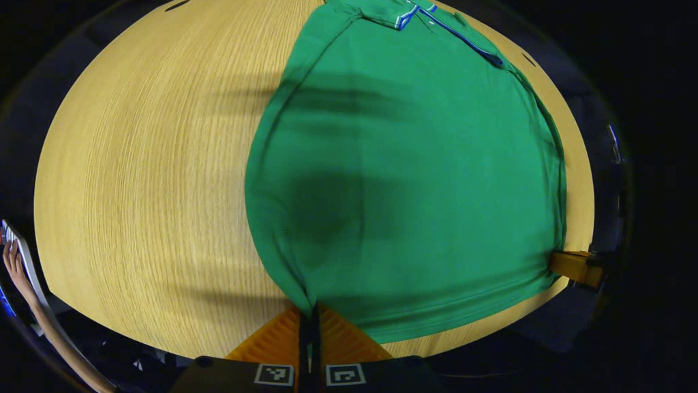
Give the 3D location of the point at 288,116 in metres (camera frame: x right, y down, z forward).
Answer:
(-0.043, -0.070, 0.151)

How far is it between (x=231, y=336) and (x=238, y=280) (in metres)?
0.074

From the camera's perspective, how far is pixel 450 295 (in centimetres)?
17.6

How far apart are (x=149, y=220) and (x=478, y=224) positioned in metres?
0.300

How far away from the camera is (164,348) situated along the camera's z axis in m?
0.122

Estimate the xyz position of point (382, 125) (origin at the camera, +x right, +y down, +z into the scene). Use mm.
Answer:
(27, -62, 161)

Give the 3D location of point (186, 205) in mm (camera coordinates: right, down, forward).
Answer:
(-126, 4, 136)

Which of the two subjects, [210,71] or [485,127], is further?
[485,127]

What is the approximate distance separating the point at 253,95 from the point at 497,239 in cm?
27.2

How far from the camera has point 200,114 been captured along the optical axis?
136mm

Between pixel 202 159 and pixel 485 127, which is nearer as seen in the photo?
pixel 202 159

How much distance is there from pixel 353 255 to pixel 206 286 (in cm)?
12.7

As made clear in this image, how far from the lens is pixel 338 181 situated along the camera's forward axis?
0.155 meters

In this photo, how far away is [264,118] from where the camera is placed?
0.143 m

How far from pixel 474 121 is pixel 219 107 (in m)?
0.231

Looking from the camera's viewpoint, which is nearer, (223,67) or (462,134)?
(223,67)

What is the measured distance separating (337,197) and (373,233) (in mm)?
41

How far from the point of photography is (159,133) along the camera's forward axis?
12.9 centimetres

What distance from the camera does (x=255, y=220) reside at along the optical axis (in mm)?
141

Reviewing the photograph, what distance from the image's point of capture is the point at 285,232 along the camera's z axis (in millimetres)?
148

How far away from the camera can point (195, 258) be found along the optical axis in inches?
5.38
